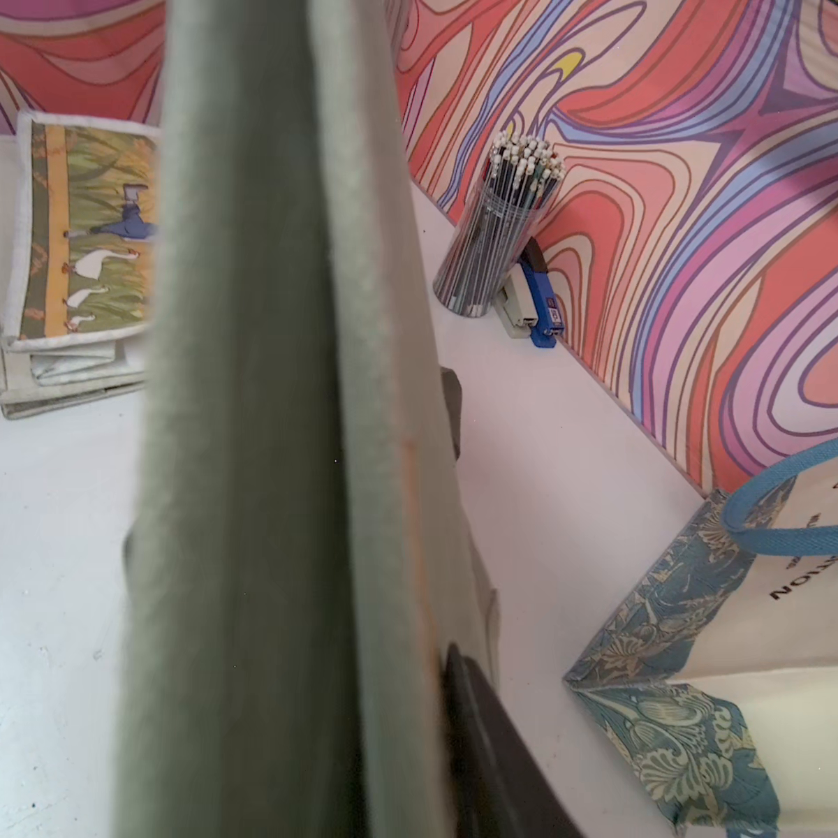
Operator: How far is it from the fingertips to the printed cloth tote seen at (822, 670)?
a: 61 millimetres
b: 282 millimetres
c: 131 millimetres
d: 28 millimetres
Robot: b
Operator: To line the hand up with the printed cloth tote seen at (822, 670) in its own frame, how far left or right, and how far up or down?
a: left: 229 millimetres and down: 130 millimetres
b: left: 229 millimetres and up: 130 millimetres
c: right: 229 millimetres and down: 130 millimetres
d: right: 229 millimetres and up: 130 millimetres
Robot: c
